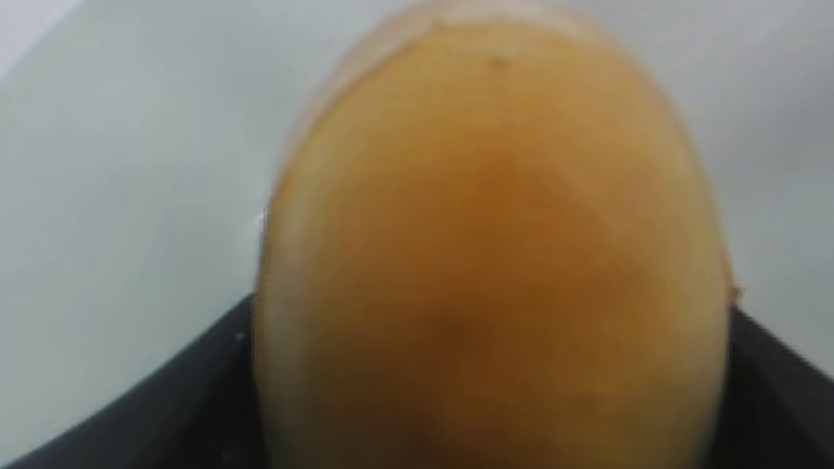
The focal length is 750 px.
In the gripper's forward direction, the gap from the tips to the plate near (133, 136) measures 5.5 cm.
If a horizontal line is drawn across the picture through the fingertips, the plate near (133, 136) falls above it.
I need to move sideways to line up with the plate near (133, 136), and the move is 7.6 cm to the left.
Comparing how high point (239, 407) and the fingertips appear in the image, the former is lower.
